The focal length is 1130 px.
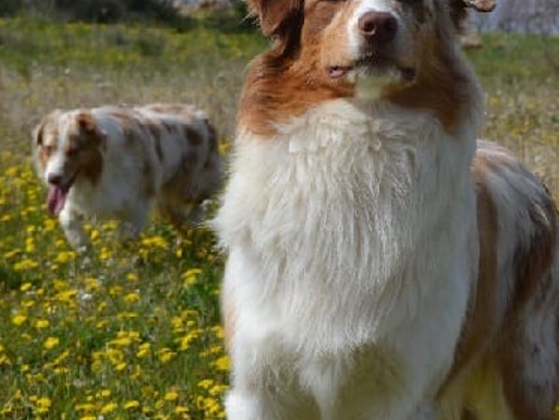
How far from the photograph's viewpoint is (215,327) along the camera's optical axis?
5.45 meters

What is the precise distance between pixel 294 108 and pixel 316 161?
17 cm

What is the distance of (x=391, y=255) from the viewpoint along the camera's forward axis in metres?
3.13

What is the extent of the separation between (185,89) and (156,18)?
13539 millimetres

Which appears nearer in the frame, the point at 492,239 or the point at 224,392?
the point at 492,239

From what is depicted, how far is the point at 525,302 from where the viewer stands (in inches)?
151

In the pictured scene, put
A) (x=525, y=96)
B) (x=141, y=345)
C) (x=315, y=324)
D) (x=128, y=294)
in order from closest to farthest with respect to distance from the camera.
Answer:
(x=315, y=324), (x=141, y=345), (x=128, y=294), (x=525, y=96)

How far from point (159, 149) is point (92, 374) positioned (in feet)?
13.6

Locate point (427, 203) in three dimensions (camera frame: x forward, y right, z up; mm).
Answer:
(3176, 418, 20)

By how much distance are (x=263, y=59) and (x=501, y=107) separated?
10.5 metres

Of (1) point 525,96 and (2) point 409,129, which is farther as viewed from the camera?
(1) point 525,96

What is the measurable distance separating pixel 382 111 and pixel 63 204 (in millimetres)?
5376

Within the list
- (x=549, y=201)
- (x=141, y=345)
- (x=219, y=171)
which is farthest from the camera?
(x=219, y=171)

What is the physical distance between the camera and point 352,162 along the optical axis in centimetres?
316

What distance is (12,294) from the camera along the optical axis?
6.34 meters

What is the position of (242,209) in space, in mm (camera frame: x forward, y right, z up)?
(3264, -106, 2)

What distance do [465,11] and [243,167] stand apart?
85 cm

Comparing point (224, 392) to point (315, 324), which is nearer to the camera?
point (315, 324)

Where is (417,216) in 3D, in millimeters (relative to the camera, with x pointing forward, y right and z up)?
(3162, 386, -18)

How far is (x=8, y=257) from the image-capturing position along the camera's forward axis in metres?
7.28

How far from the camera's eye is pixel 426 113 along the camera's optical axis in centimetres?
317

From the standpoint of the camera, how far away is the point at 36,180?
9190mm

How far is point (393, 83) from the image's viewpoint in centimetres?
309
